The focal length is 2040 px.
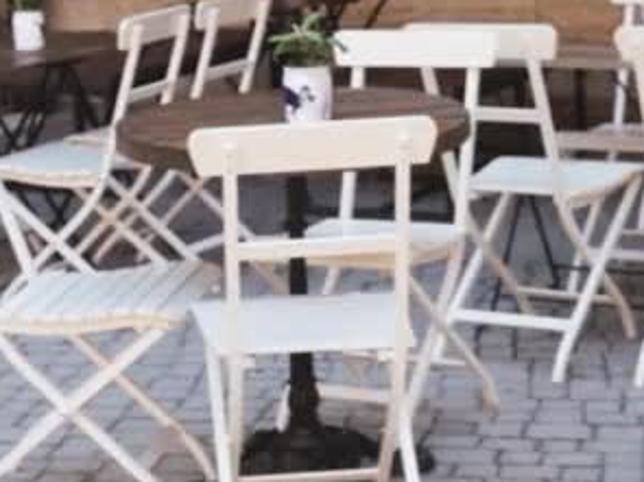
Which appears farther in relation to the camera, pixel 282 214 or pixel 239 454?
pixel 282 214

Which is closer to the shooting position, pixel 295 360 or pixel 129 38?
pixel 295 360

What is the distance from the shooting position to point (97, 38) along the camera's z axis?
7.73 metres

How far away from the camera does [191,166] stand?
4.50m

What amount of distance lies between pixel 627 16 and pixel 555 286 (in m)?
1.41

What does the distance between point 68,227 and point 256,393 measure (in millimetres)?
1053

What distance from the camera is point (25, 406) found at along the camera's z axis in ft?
18.8

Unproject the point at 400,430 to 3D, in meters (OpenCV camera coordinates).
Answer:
(0.17, 0.41, 4.38)

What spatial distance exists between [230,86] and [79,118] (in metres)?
1.87

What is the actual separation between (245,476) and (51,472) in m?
0.58

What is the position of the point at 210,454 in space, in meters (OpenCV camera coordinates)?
(-0.28, 0.54, 5.17)

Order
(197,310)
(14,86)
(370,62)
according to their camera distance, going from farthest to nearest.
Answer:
(14,86)
(370,62)
(197,310)

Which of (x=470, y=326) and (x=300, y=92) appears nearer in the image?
(x=300, y=92)

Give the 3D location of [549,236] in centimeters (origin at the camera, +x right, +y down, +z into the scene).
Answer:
(85, -2, 773)

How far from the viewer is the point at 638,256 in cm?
656

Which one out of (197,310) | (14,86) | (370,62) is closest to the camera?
(197,310)

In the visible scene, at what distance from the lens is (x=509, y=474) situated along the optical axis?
198 inches

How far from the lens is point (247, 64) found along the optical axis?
7212mm

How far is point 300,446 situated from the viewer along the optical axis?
4899 millimetres

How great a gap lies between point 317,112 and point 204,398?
1217mm

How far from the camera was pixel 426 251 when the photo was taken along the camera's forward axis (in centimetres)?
499

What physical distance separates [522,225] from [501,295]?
1.27m

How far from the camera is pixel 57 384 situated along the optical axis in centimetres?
591
